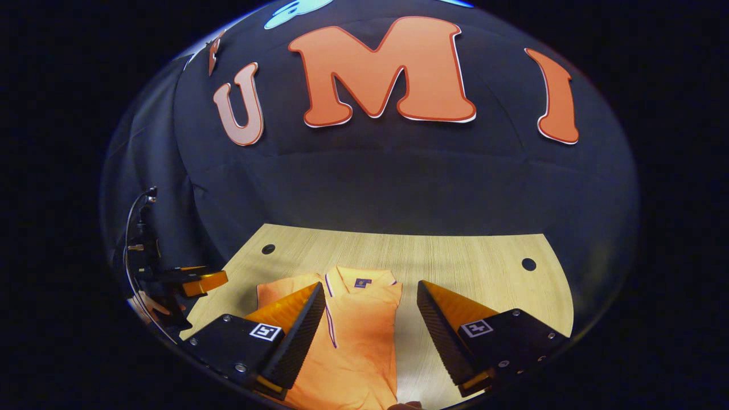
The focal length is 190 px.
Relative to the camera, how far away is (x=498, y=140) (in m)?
0.275

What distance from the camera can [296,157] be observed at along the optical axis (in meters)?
0.452

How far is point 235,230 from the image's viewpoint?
66.2 cm

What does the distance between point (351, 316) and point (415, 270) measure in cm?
21.1

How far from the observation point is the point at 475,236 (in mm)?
493

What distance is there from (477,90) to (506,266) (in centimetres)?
48.3

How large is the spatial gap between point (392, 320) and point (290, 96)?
0.611 meters

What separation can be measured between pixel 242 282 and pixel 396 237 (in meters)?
0.518

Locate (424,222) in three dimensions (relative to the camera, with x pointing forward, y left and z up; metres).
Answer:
(0.508, -0.172, -0.040)

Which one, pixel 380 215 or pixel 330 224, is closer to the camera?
pixel 380 215

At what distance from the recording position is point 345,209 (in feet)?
1.805

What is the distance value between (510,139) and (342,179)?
0.427 meters

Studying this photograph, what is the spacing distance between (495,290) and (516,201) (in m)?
0.265

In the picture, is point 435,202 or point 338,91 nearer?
point 338,91

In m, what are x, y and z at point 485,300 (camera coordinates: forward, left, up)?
(0.299, -0.276, -0.236)

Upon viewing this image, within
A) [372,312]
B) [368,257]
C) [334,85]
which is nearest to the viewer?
[334,85]

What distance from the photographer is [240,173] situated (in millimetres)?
552

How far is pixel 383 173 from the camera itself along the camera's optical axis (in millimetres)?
426

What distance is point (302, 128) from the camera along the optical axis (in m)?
0.383

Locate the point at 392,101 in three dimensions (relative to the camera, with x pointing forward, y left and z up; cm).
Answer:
(29.0, -5.2, 23.9)

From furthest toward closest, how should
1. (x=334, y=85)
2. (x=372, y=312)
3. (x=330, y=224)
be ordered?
(x=330, y=224)
(x=372, y=312)
(x=334, y=85)

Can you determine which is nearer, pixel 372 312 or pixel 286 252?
pixel 372 312

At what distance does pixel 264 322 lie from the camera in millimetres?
75
